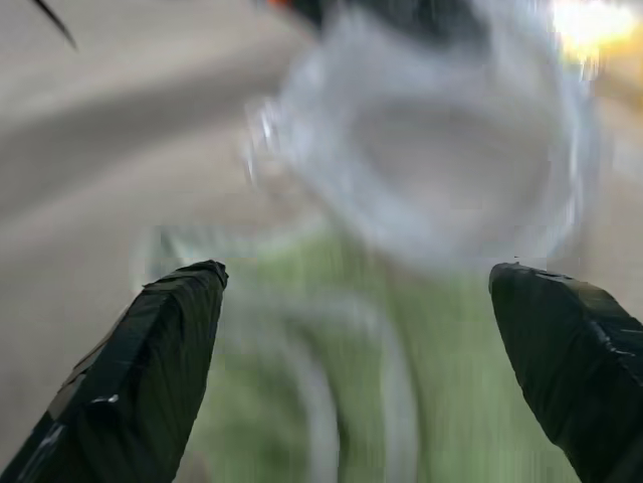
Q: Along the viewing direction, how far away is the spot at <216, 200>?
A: roughly 23.3 centimeters
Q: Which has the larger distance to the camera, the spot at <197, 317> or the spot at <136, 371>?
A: the spot at <197, 317>
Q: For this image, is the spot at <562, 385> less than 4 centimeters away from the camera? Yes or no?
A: no
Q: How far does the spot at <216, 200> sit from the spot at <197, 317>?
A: roughly 16.0 centimeters
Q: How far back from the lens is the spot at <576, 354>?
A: roughly 6.7 centimeters
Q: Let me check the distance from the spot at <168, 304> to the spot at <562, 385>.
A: roughly 7.2 centimeters
